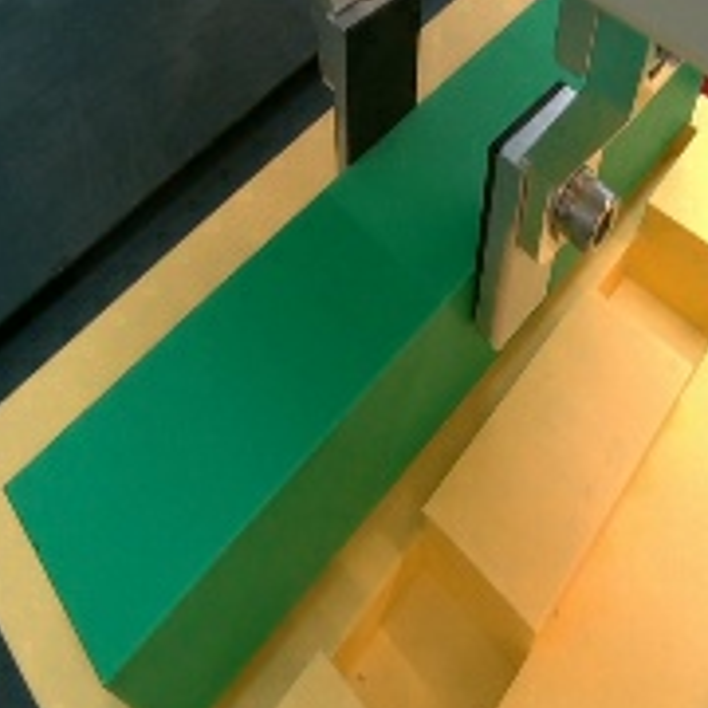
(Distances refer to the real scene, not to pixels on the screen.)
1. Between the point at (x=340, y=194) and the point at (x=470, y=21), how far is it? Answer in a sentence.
The distance from the point at (x=470, y=21) to the point at (x=340, y=194) is 124 mm.
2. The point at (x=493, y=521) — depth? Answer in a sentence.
Along the camera's viewing axis, the point at (x=493, y=521) is 142 mm out.
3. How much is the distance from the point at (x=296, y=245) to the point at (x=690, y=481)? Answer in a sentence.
The distance of the point at (x=296, y=245) from the point at (x=690, y=481) is about 108 mm.
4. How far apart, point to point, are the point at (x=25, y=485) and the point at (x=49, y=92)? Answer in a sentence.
Measured in 3D, the distance from the point at (x=25, y=485) to the point at (x=49, y=92) is 183 mm.
